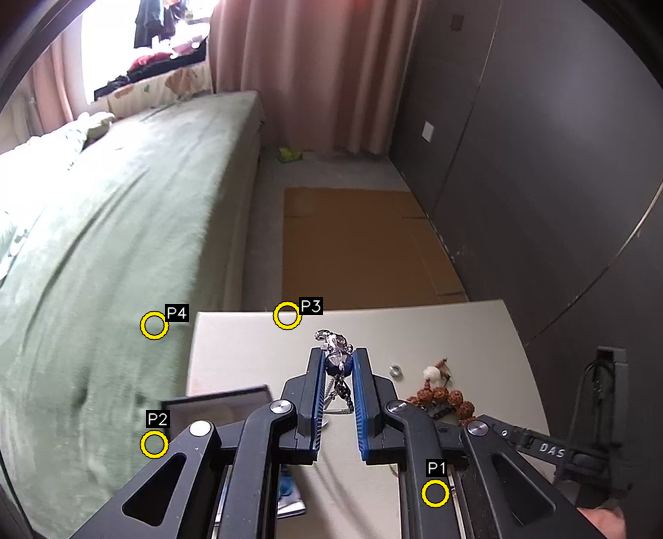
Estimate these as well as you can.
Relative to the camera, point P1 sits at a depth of 38 mm.
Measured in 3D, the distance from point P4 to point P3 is 179 mm.
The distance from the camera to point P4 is 279 mm.
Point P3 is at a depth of 311 mm.
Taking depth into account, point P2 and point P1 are 291 mm apart.
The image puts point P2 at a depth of 185 mm.
